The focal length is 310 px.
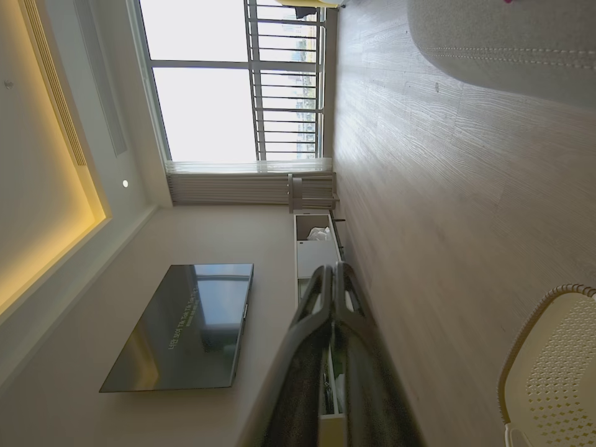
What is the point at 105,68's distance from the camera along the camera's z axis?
2.807 metres

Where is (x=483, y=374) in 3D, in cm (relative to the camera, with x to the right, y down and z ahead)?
(49.2, 40.2, 76.0)

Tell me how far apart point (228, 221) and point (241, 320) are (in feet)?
4.495

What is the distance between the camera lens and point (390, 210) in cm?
146.5

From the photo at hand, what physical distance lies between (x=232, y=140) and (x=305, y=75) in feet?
3.396

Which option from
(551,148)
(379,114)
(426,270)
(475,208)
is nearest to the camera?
(551,148)

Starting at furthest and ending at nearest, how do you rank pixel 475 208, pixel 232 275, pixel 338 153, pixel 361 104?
pixel 338 153 → pixel 232 275 → pixel 361 104 → pixel 475 208

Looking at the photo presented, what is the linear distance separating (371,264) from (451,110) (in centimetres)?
115.6

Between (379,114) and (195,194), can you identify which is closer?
(379,114)

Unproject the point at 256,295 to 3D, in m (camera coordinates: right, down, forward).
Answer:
(-0.296, 0.518, 2.252)

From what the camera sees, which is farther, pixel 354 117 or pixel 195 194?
pixel 195 194

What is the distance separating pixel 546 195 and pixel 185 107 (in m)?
3.351

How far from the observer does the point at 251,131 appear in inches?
132.37

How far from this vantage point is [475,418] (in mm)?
807

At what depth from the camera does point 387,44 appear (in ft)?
4.584

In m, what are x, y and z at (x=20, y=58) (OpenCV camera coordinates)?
(-1.836, -1.096, 2.131)

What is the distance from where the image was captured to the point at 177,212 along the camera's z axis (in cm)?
336.3

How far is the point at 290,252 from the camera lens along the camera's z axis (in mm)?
2654

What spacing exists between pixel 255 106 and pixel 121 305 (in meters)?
2.193

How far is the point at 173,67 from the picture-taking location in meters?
3.090

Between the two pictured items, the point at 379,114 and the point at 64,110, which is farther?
the point at 64,110

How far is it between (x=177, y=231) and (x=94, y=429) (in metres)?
1.764

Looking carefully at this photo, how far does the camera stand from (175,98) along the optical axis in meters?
3.207
